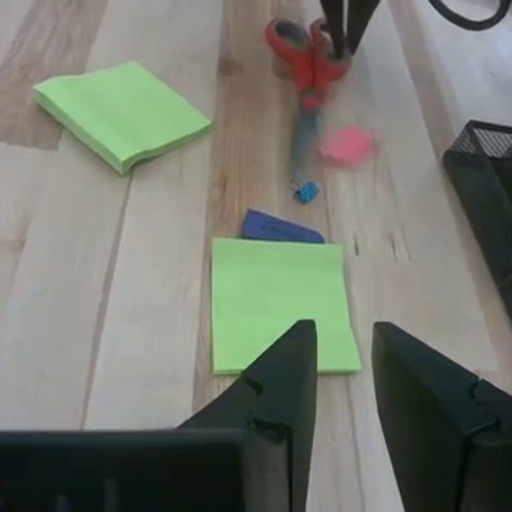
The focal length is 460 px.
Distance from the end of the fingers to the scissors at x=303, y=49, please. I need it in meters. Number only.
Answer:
0.332
